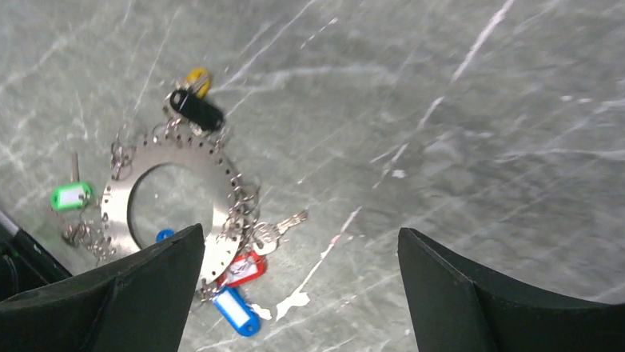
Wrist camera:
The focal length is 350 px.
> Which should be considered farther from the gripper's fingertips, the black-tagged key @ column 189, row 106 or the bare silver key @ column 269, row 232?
black-tagged key
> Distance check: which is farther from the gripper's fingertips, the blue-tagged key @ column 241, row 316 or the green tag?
green tag
